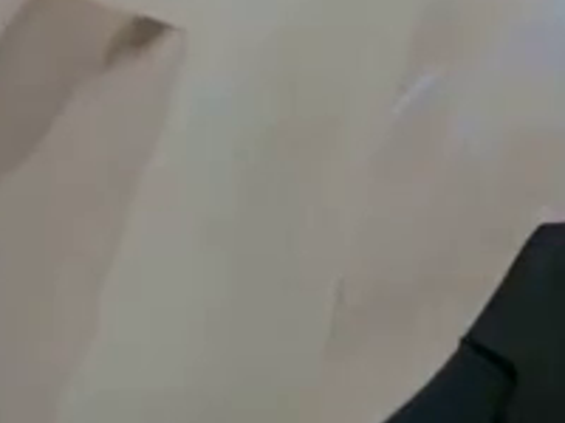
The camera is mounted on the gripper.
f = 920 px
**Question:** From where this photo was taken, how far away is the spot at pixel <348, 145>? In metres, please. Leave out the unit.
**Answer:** 0.193

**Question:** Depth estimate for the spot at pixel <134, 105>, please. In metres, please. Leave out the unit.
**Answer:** 0.188

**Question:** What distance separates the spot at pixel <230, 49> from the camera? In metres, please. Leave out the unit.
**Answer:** 0.194

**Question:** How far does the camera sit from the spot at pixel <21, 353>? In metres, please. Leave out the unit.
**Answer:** 0.176

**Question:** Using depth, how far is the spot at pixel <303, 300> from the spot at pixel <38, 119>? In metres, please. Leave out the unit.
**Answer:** 0.060

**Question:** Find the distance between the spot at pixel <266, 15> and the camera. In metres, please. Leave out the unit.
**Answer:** 0.197

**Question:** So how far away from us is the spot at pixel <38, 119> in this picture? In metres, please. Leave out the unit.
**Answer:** 0.185

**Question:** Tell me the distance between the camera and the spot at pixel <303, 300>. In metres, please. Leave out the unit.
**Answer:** 0.185

